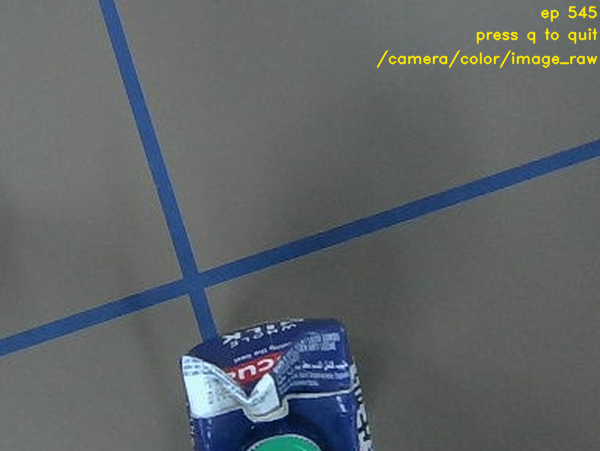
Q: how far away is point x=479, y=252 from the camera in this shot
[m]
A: 0.460 meters
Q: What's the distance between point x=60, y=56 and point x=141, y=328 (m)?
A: 0.189 meters
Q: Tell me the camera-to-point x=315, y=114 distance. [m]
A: 0.470 meters
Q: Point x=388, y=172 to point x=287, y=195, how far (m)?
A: 0.066 meters
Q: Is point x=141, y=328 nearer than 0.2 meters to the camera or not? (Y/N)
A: N
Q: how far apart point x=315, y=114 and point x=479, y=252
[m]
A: 0.133 meters
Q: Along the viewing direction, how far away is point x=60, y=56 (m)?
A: 0.470 meters
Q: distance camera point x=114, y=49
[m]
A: 0.472 meters
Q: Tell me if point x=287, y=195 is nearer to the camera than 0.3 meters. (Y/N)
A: N
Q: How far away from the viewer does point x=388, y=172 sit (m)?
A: 0.466 meters
